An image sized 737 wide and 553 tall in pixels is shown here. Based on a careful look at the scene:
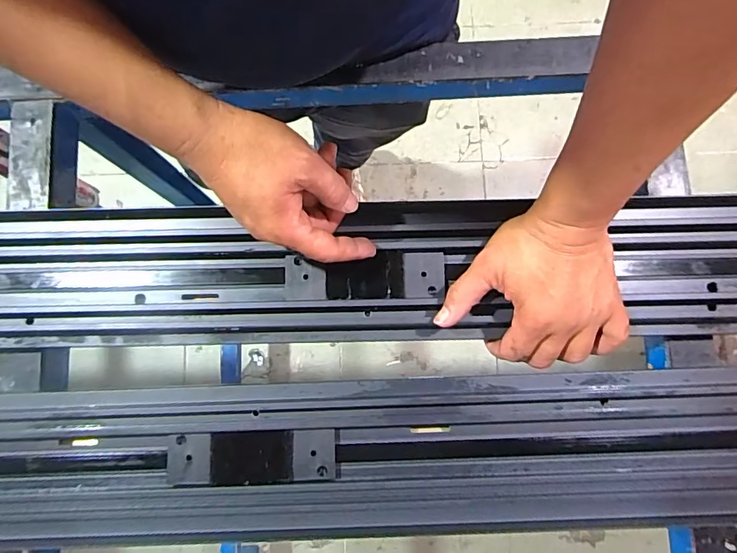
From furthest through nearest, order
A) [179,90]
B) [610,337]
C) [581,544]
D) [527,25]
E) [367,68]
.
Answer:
[527,25] → [581,544] → [367,68] → [610,337] → [179,90]

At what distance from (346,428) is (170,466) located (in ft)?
0.493

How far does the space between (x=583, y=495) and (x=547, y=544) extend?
0.948 meters

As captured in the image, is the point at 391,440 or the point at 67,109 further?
the point at 67,109

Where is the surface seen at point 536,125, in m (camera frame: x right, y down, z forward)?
(0.461, -0.415, 1.303)

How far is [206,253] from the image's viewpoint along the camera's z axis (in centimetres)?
43.5

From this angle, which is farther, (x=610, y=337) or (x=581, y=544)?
(x=581, y=544)

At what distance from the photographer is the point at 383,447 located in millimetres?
406

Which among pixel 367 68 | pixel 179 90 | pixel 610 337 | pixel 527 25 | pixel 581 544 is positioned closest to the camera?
pixel 179 90

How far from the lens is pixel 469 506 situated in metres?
0.394

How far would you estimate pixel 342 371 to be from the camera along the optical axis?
122.8 centimetres

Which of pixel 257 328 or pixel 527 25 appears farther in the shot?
pixel 527 25

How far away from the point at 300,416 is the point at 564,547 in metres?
1.078

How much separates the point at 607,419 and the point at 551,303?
12.1cm

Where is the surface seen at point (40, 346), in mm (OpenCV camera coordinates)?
(-291, 62, 422)

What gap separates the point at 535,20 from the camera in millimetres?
1360

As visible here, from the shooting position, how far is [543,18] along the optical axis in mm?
1358

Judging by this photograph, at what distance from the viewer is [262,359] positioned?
1.239m

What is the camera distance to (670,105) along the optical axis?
26.0 centimetres

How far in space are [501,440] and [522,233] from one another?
176mm

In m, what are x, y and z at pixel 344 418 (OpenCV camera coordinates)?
(-0.020, 0.120, 0.401)

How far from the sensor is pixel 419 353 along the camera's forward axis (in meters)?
1.236

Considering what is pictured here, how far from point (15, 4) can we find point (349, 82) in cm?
27.8
